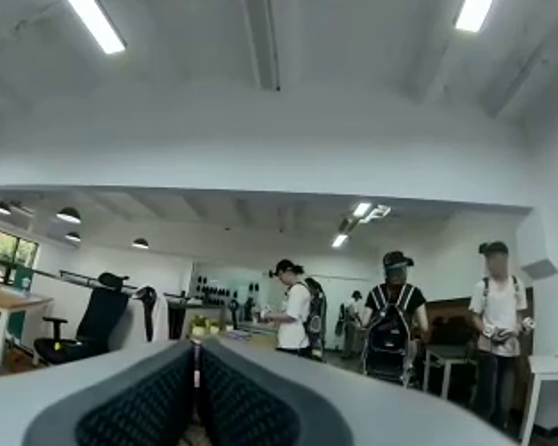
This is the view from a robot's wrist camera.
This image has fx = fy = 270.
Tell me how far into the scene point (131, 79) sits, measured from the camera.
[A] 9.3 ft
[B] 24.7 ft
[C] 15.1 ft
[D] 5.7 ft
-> [A] 9.3 ft
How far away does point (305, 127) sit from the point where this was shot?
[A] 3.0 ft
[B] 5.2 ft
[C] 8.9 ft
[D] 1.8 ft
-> [C] 8.9 ft
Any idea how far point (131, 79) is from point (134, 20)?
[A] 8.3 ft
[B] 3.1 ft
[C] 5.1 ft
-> [B] 3.1 ft
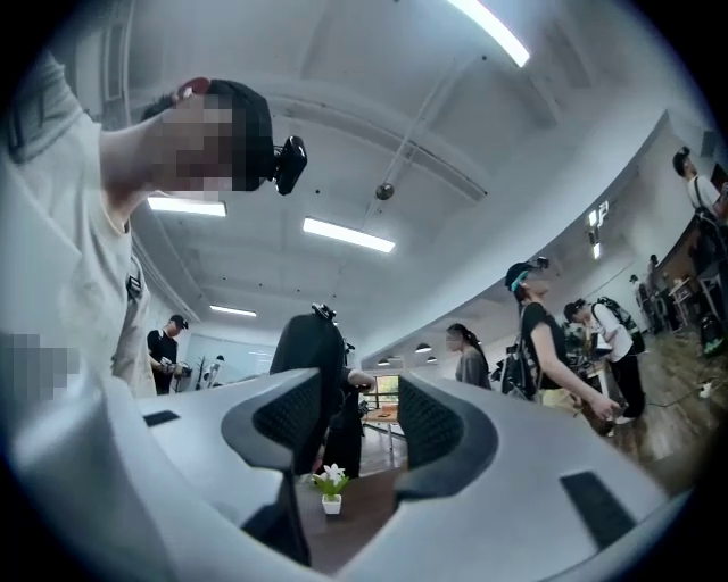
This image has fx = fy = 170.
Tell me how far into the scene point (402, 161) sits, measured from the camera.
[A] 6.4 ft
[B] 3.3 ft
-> [A] 6.4 ft
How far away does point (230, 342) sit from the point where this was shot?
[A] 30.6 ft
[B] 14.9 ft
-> [B] 14.9 ft
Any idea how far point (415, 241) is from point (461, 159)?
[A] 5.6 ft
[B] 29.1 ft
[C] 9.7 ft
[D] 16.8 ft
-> [A] 5.6 ft
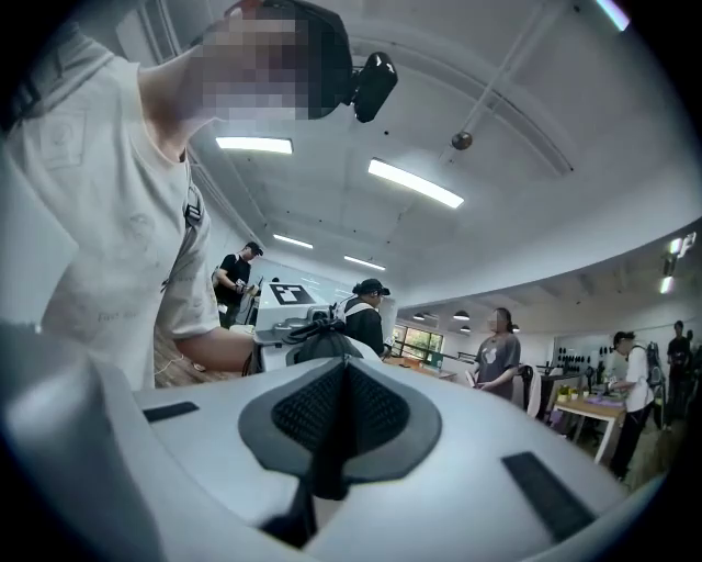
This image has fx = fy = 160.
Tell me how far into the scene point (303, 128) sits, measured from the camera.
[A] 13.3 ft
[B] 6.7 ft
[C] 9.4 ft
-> [B] 6.7 ft
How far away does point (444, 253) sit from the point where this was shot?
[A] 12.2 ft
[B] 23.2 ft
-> [A] 12.2 ft
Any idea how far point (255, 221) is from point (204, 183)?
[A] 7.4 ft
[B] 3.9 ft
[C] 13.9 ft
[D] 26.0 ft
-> [A] 7.4 ft
